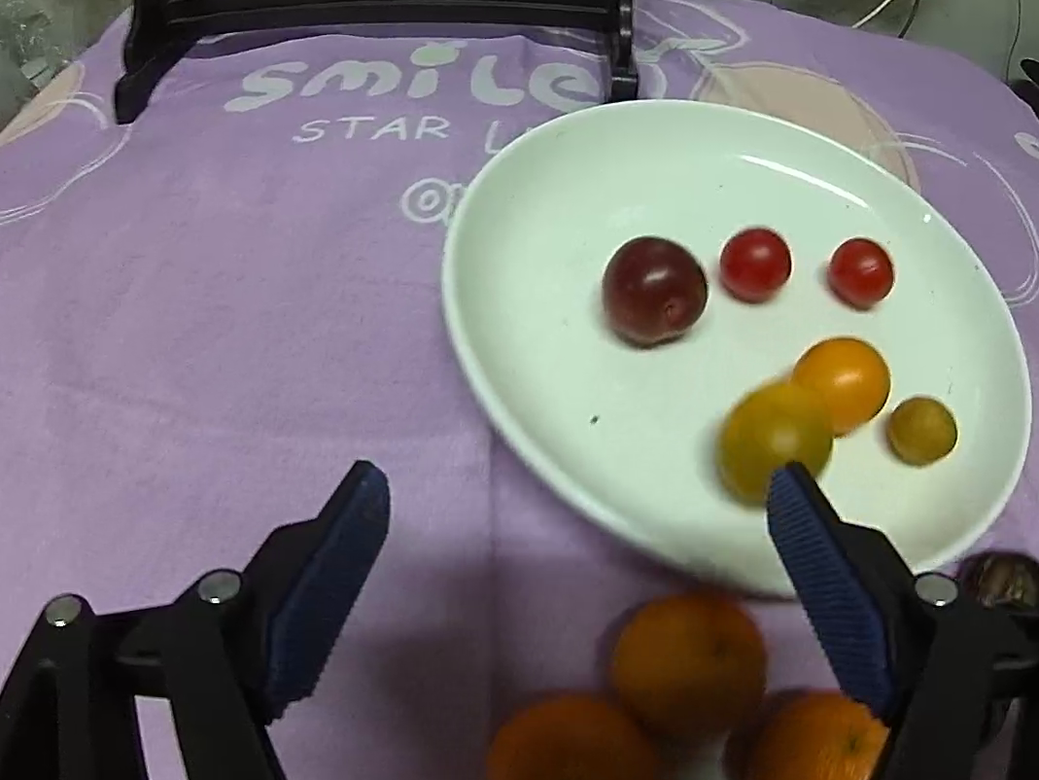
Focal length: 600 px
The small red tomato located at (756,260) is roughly 3.1 centimetres across.
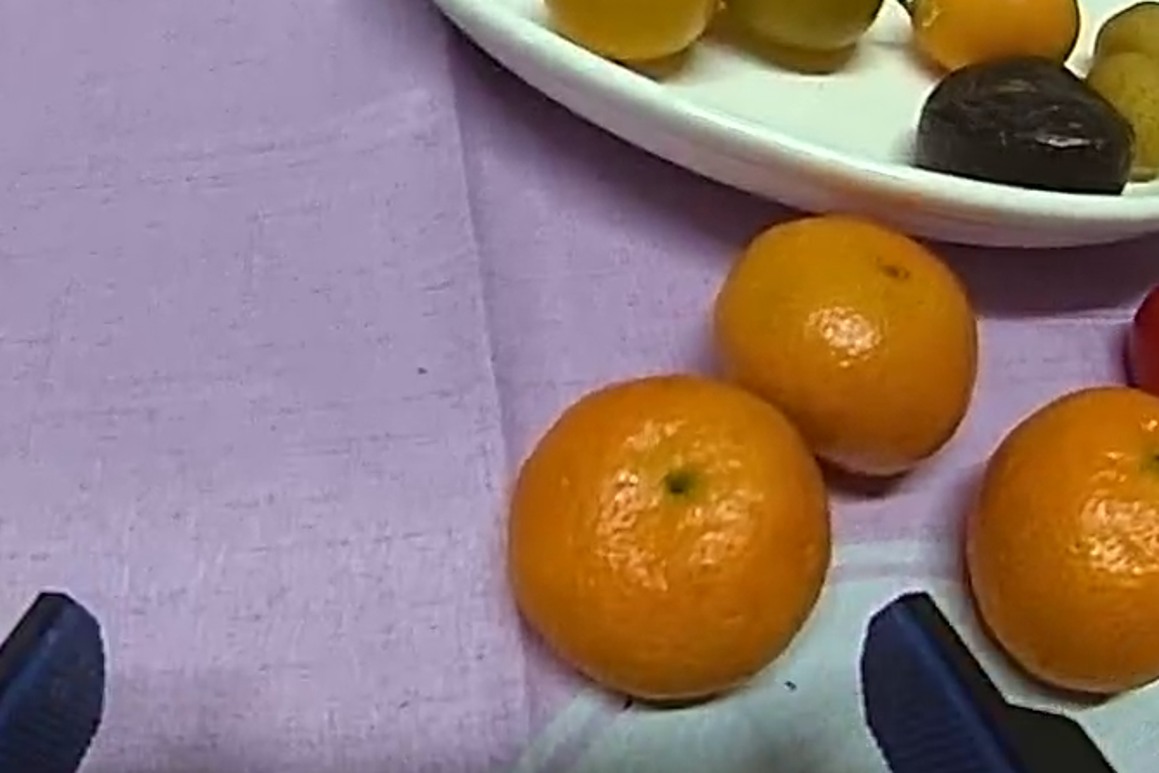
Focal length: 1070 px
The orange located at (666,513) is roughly 4.2 centimetres across.
